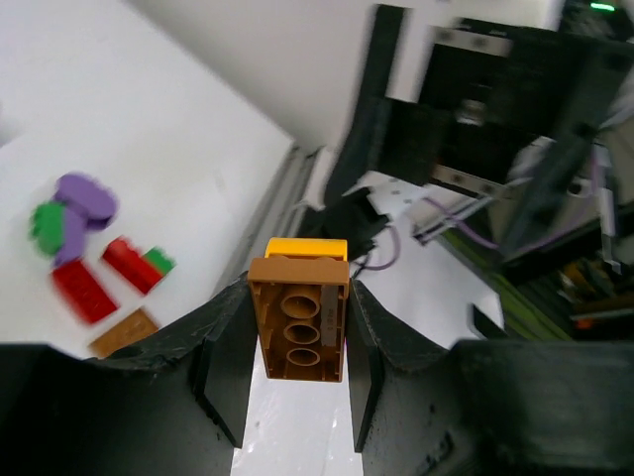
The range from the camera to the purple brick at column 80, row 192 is 41 centimeters.
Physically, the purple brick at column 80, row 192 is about 7 centimeters in length.
